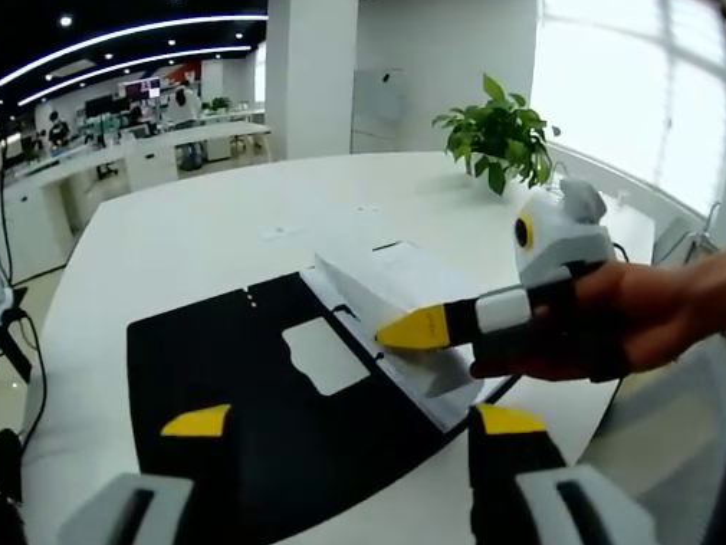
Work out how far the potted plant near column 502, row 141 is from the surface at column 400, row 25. 3.00 m.
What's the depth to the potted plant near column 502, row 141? 0.78 m.
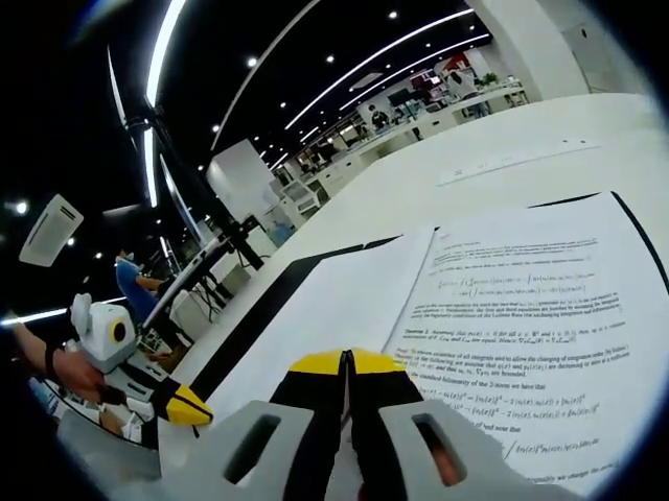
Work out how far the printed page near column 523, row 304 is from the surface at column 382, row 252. 0.16 m.
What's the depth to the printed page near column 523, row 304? 0.09 m.
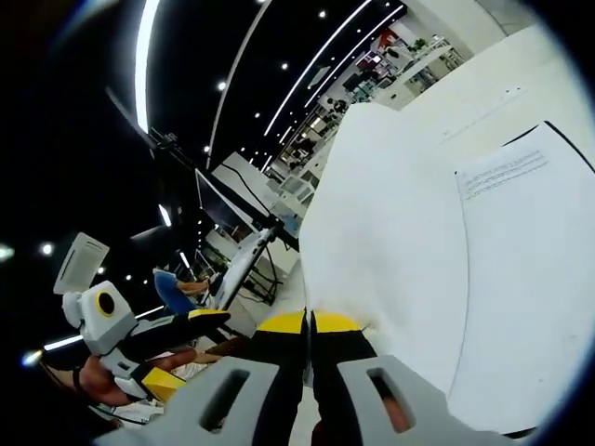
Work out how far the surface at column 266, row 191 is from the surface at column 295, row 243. 4.01 m.
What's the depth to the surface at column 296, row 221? 4.19 m.
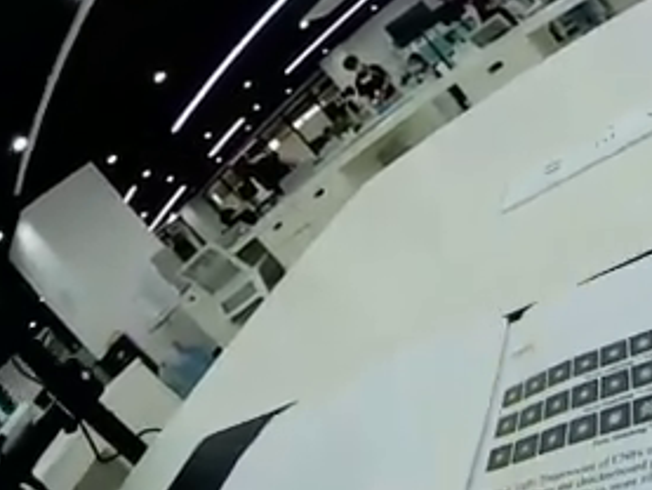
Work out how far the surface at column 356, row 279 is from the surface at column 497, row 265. 0.21 m.
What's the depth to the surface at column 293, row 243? 2.85 m.
